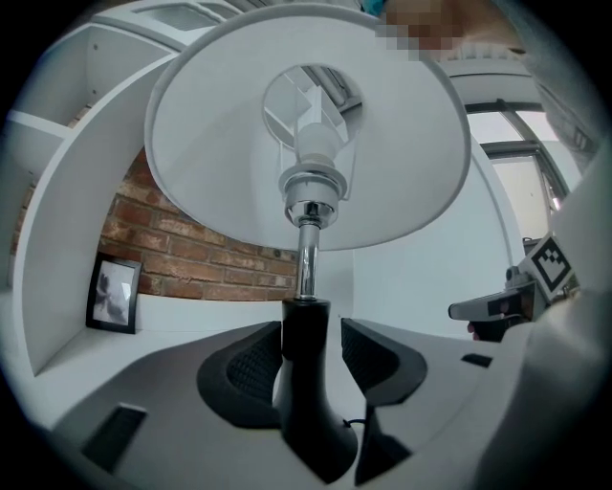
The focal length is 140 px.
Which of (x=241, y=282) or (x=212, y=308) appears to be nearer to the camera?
(x=212, y=308)

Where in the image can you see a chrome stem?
[307,257]

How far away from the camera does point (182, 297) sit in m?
0.32

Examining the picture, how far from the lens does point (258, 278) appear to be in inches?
21.31

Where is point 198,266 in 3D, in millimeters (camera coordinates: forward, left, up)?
(374, 331, -59)

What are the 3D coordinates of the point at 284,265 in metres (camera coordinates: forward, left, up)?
(0.658, 0.109, -0.086)

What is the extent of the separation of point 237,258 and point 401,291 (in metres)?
0.66

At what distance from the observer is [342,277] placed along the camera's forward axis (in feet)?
1.78

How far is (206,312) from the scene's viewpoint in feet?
1.03

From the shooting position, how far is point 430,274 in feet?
1.59

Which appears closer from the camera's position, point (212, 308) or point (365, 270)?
point (212, 308)

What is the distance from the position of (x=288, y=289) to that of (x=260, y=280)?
0.16 meters

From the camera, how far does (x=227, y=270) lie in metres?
0.45

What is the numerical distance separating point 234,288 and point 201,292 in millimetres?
113

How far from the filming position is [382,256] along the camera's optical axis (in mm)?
615

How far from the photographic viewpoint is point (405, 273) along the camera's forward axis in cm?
54.6

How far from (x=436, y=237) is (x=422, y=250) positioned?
0.279ft

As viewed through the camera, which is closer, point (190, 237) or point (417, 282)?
point (190, 237)
